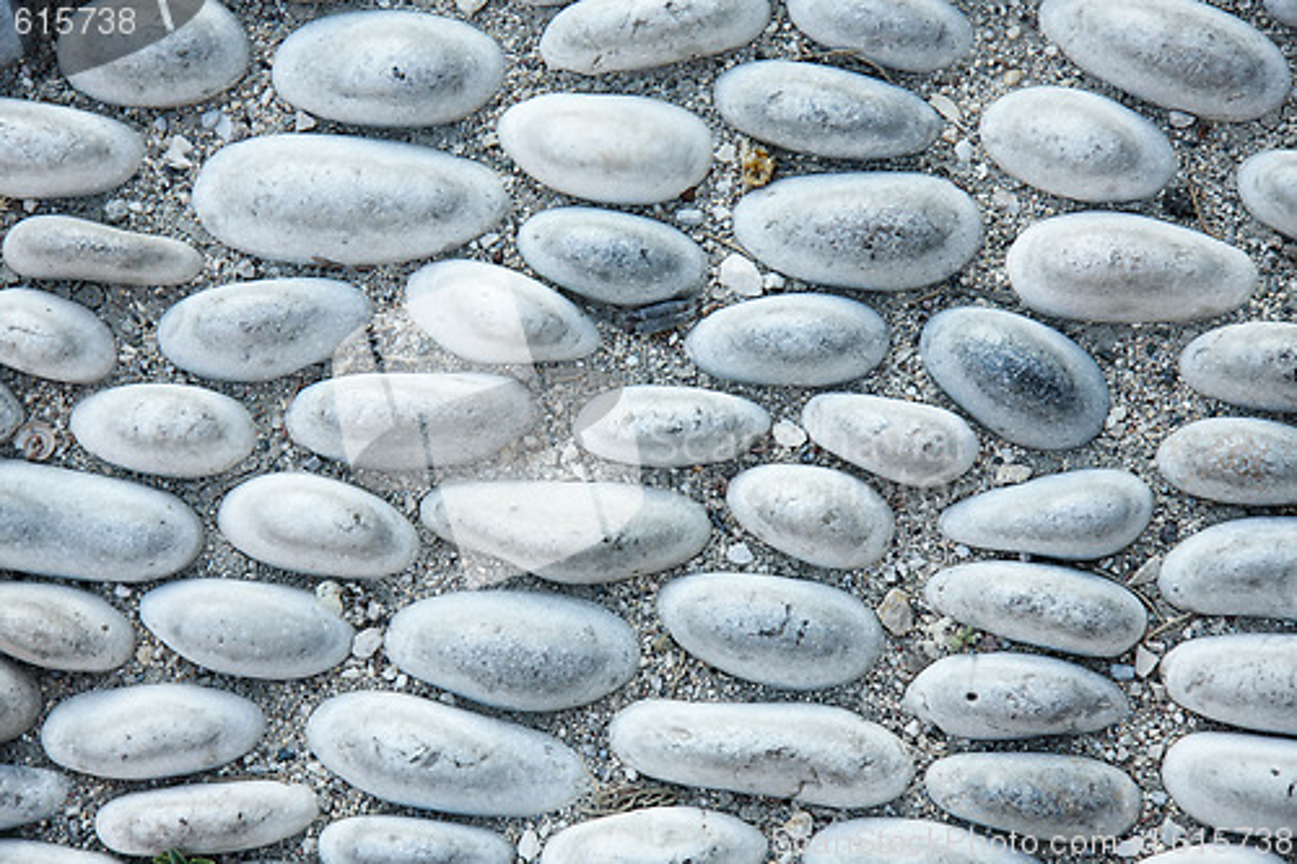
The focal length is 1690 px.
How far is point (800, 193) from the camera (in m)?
0.543
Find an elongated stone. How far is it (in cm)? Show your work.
Location: (343, 198)
Edges: (195, 195), (507, 203)
Span in pixels = √((507 - 195)² + (203 - 195)²) = 312 px
True span ≈ 10.0 cm
Depth = focal length × true span / span in pixels = 1690 × 10.0 / 312 = 54.2 cm
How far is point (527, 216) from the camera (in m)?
0.552
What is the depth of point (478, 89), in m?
0.551
